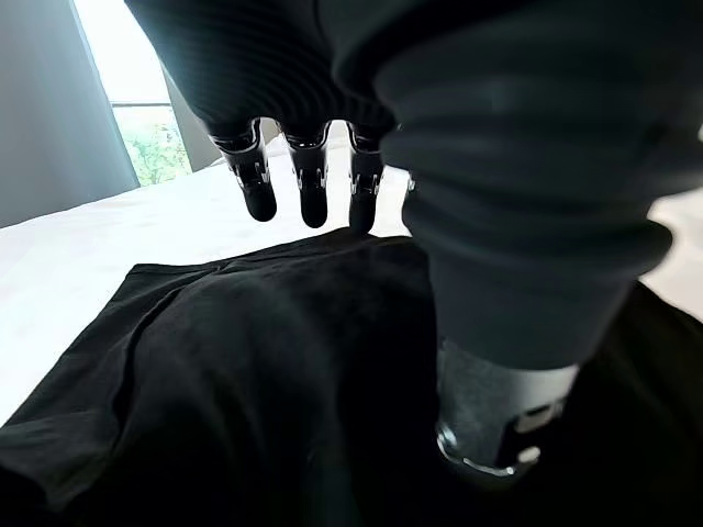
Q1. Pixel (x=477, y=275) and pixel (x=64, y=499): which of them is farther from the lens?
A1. pixel (x=64, y=499)

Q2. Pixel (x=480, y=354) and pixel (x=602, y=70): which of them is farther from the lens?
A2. pixel (x=480, y=354)

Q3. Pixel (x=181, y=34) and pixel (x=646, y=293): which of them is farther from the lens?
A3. pixel (x=646, y=293)

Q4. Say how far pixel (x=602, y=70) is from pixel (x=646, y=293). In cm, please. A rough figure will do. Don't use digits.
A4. nineteen centimetres

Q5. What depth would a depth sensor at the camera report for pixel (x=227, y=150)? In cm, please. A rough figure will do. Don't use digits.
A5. twelve centimetres

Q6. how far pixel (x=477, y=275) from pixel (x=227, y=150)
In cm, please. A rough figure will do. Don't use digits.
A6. ten centimetres

